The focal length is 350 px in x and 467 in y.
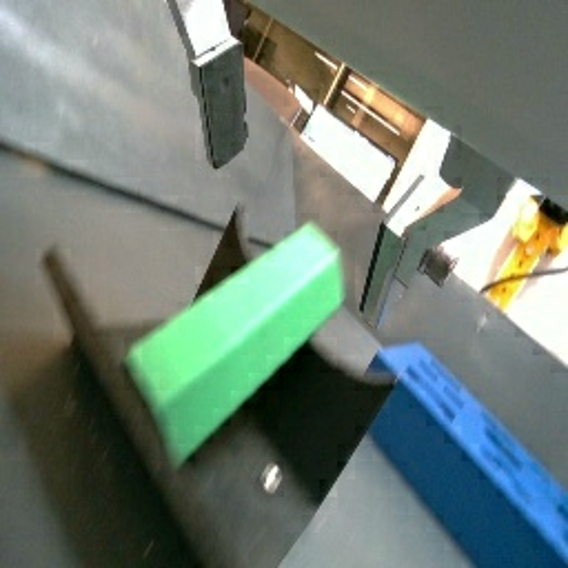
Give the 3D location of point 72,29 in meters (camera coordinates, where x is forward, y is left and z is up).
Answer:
(0.298, 0.179, 0.166)

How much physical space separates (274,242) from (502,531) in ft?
1.376

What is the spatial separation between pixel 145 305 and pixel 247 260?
7.4 centimetres

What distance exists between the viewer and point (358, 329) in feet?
1.855

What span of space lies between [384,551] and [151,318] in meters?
0.178

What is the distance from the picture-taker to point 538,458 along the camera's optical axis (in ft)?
1.566

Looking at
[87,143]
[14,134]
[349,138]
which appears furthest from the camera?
[349,138]

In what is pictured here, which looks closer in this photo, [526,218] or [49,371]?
[49,371]

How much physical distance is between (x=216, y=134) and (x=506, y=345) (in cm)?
52.3

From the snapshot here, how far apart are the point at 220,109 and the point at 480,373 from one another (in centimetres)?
51.4

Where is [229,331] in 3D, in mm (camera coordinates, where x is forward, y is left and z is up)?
(136, 19, -14)

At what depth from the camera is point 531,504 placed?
0.264 m

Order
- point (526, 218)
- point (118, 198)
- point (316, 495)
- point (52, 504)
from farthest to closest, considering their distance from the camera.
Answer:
point (526, 218), point (118, 198), point (316, 495), point (52, 504)

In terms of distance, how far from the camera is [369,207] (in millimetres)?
629

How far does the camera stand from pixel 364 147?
7.511 ft

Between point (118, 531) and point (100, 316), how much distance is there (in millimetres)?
98

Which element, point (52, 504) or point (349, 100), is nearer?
point (52, 504)

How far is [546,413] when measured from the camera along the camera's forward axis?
0.482 meters

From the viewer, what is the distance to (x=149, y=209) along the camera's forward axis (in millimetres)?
352

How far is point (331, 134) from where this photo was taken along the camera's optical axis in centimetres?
239.9

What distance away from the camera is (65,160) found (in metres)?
0.279

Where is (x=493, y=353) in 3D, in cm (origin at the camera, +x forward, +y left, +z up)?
(51.9, -32.7, -8.0)

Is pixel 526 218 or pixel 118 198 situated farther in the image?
pixel 526 218
